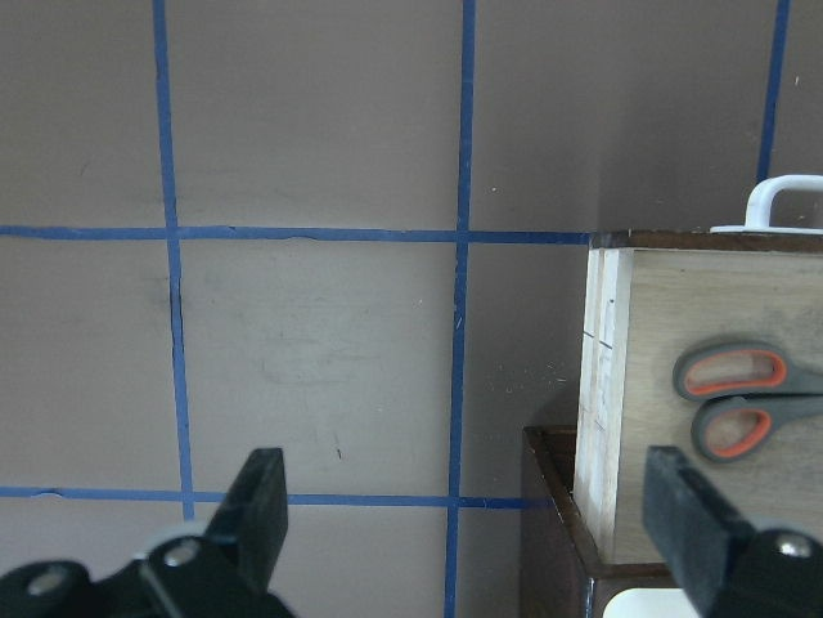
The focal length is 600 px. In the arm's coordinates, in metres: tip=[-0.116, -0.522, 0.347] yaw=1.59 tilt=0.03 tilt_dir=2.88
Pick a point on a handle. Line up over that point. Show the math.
Handle: at (759, 209)
Spot straight below the gripper: (441, 281)
Error right in the image ≈ 0.226 m
Error up in the image ≈ 0.056 m
Image right, in the arm's axes = (cos(yaw), sin(yaw)) = (cos(1.59), sin(1.59)) = (-0.019, 1.000)
Image up, in the arm's axes = (-sin(yaw), cos(yaw)) = (-1.000, -0.019)
Move = error right × image right + error up × image up = 0.226 × (-0.019, 1.000) + 0.056 × (-1.000, -0.019) = (-0.060, 0.225) m
New position = tip + move = (-0.116, -0.522) + (-0.060, 0.225) = (-0.176, -0.297) m
Distance to move = √((-0.060)² + 0.225²) = 0.233 m
Lined up before the move (within 0.02 m)? 0.233 ≥ 0.02, so no
